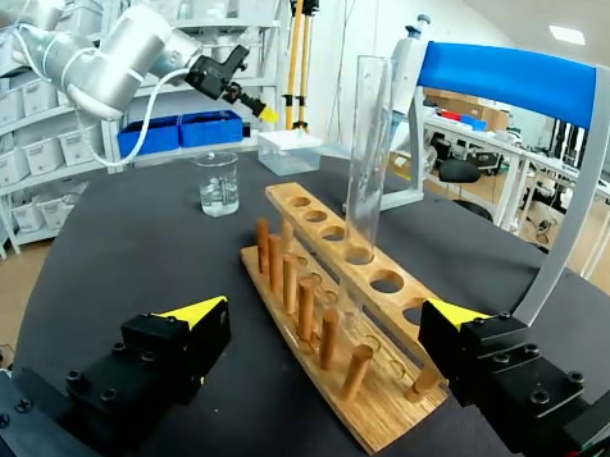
Relative to the camera, the spot at 456,81 sits at a depth of 239 millimetres.
The picture puts the tube seen at 367,152 at a depth of 138 millimetres.
The spot at 523,114 sits deeper in the scene than the spot at 262,27, by 2384 millimetres.
Relative to the camera, the spot at 406,352 sits at a depth of 199 millimetres.
Comparing the spot at 517,328 with the spot at 230,302, the object at greater depth is the spot at 230,302.
The vector from the spot at 456,81 to the tube seen at 367,152 has a length of 213 millimetres.
